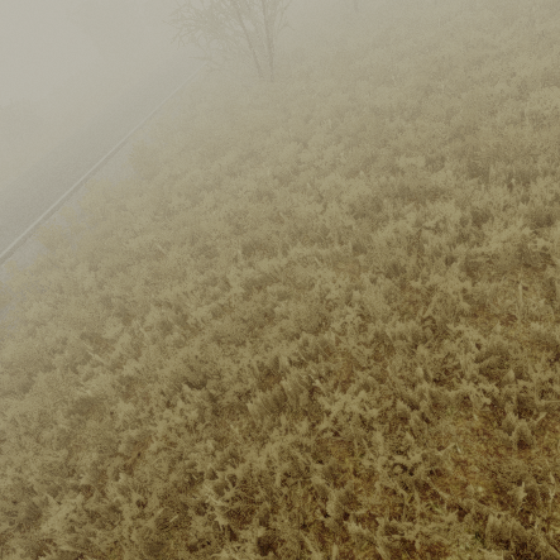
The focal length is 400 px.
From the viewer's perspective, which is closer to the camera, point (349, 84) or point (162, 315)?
point (162, 315)

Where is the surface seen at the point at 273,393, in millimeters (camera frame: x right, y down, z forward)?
(-90, 1269, 4664)

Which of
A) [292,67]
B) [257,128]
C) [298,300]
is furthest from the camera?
[292,67]

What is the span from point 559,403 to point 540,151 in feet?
13.0

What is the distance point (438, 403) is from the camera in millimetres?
4275

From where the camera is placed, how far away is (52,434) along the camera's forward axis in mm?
5564

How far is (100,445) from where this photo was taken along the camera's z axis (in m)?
5.08

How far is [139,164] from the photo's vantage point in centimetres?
1235

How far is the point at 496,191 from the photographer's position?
5533mm

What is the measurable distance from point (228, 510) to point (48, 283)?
6.93 m

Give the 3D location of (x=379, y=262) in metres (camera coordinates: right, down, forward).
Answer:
(1.34, -0.26, 5.64)

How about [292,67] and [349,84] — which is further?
[292,67]

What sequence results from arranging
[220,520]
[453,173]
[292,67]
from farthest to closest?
[292,67]
[453,173]
[220,520]

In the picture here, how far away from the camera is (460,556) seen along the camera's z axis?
3380mm

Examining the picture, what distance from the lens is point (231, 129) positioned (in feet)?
39.4

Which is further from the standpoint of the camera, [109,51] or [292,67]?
[109,51]

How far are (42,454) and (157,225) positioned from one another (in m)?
5.28

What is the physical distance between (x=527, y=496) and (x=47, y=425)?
19.0 ft

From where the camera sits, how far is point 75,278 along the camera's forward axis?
27.4 feet

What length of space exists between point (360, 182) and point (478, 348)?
302 centimetres

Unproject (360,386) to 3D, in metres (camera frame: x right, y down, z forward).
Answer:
(0.86, 1.14, 4.57)

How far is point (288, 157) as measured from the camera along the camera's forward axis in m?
8.77

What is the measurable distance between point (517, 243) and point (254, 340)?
11.3 ft
